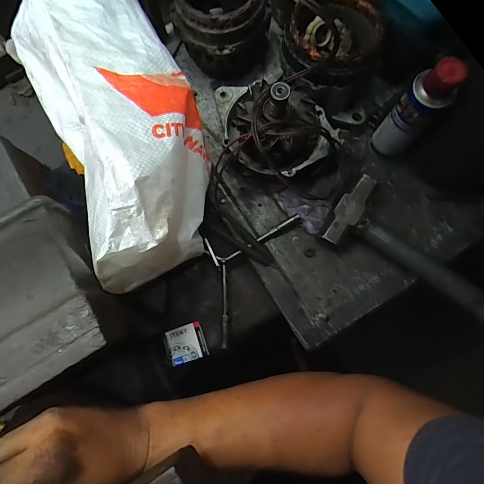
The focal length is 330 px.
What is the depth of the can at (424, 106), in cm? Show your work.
Endpoints: (458, 58), (384, 156)
Real span: about 15.9 cm
Span in pixels = sqrt((458 - 384)^2 + (156 - 58)^2) = 123 px
Distance = focal length * real span / span in pixels = 330 * 15.9 / 123 = 42.7 cm
